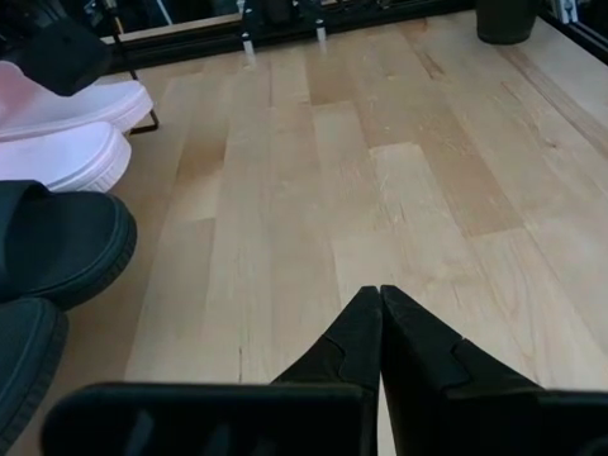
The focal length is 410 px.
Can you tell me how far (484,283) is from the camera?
263 millimetres

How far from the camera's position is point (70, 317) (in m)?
0.314

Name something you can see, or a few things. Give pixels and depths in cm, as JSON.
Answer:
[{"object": "table", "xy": [465, 166], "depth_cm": 35.1}]

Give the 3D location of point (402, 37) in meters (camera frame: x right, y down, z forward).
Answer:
(0.141, -0.273, 0.578)

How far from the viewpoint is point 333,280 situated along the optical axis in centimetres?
29.1

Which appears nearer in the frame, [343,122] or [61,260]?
[61,260]

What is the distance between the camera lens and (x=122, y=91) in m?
0.401

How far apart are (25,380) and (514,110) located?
1.432 feet

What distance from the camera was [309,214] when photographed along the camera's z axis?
344 mm

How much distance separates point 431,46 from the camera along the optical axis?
1.764 ft

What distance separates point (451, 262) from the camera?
0.920 ft

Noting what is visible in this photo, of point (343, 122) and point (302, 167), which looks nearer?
point (302, 167)

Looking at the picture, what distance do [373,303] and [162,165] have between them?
0.399 meters

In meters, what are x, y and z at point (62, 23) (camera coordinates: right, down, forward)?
(-0.186, -0.158, 0.335)

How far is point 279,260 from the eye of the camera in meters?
0.315

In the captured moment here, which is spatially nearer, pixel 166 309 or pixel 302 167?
pixel 166 309

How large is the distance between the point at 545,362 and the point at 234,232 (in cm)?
24.2

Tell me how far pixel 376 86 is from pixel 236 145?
0.181m
